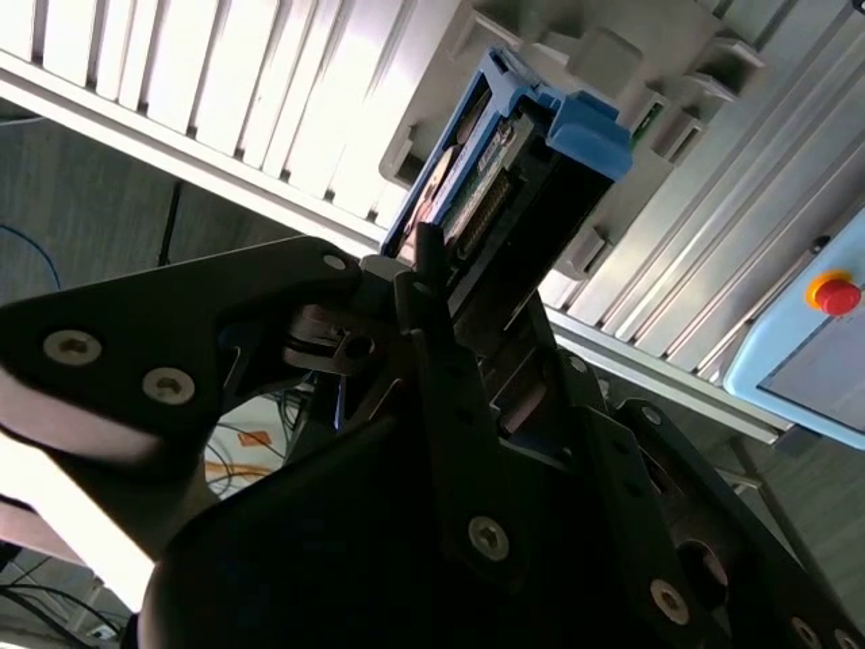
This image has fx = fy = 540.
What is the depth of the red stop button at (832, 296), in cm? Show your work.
Actual size ≈ 3.8 cm
Edge pixels: (819, 274), (844, 314)
Apparent size = √((844 - 819)² + (314 - 274)²) = 47 px
Distance from the camera = focal length × actual size / apparent size = 540 × 3.8 / 47 = 43.7 cm
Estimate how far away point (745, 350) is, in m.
0.473
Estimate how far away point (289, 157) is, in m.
0.439
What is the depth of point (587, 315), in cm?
50.8
